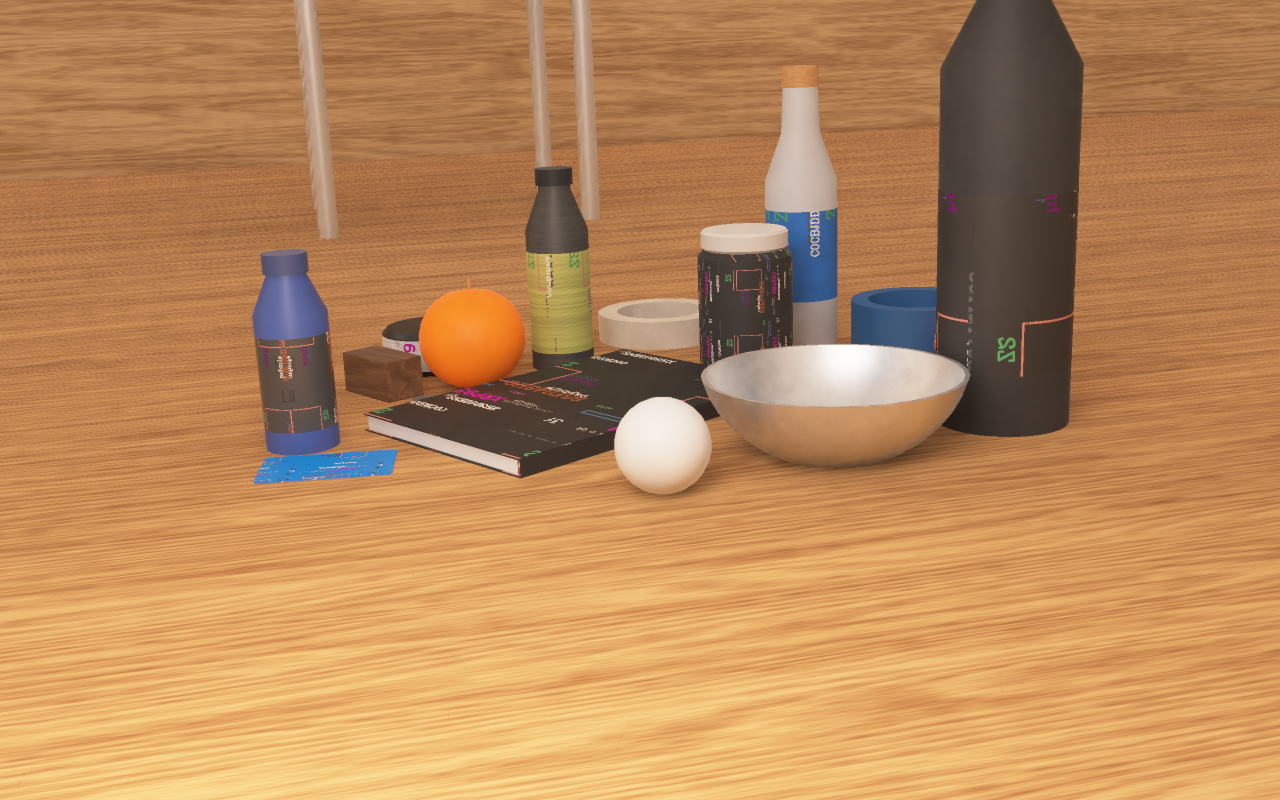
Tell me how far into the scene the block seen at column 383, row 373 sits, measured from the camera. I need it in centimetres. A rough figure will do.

104 cm

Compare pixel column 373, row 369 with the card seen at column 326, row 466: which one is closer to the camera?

the card seen at column 326, row 466

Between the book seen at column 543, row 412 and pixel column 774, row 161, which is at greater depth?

pixel column 774, row 161

